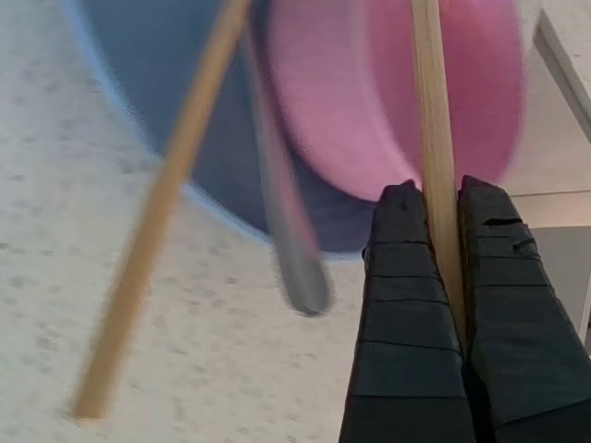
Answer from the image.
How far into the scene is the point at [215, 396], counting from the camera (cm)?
About 21 centimeters from the camera.
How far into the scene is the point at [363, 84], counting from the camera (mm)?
173 millimeters from the camera.
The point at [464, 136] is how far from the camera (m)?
Estimated at 0.24 meters.
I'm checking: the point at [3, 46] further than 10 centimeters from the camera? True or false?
True
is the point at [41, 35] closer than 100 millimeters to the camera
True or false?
False
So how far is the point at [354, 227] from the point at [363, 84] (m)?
Straight line: 0.06 meters.
